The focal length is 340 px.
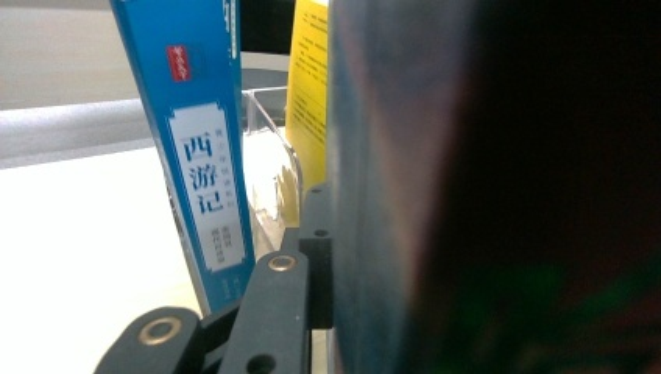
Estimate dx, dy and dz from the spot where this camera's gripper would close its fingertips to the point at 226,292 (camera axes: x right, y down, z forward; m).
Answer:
(-0.065, 0.048, 0.066)

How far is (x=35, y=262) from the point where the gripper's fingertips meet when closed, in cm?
32.9

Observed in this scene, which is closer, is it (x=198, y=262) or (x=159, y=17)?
(x=159, y=17)

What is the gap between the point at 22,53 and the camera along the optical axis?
3.638ft

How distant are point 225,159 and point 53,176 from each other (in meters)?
0.366

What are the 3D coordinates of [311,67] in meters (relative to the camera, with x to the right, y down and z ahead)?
(-0.016, -0.097, 0.276)

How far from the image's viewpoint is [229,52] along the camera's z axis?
0.116 metres

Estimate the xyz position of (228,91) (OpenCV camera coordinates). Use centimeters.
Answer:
(-3.7, -3.5, 12.2)

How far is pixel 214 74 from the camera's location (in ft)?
0.381

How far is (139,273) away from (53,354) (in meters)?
0.079

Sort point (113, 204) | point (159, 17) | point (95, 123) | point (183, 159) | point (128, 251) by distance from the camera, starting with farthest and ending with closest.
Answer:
point (95, 123), point (113, 204), point (128, 251), point (183, 159), point (159, 17)

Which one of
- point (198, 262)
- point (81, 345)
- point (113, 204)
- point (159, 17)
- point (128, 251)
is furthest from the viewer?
point (113, 204)

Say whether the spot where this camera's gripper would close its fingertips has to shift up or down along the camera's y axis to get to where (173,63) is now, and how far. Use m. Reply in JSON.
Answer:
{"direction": "up", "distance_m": 0.047}

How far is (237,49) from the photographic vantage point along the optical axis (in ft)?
0.865

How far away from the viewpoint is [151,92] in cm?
11.0

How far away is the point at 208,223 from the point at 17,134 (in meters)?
1.609

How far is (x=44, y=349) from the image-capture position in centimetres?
24.3

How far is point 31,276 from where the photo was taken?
0.285 meters

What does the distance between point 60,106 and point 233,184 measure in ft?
5.046

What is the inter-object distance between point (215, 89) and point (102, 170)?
1.202 feet

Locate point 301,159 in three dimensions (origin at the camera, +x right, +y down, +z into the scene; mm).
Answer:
(-28, -26, 320)

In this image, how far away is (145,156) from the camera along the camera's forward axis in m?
0.436

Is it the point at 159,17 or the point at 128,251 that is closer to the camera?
the point at 159,17

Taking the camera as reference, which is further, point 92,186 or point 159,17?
point 92,186

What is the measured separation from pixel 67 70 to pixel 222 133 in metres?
1.447

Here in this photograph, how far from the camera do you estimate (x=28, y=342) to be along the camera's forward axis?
0.246 meters
